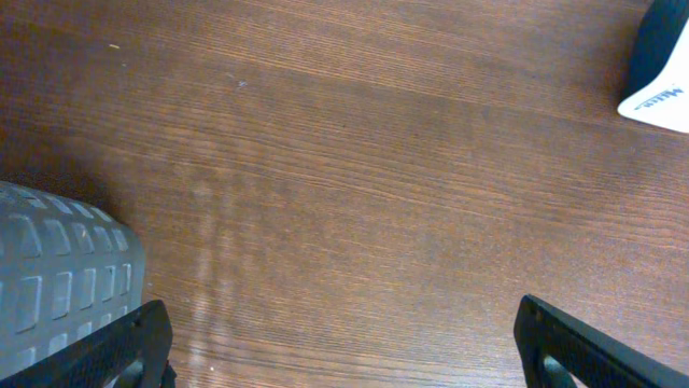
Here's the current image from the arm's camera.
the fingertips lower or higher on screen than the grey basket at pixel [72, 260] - Lower
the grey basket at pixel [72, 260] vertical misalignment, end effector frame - Down by 5.3 centimetres
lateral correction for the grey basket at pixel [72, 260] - Left by 16.2 centimetres
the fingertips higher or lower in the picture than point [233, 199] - Lower
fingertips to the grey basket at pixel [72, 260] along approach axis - 9.7 centimetres
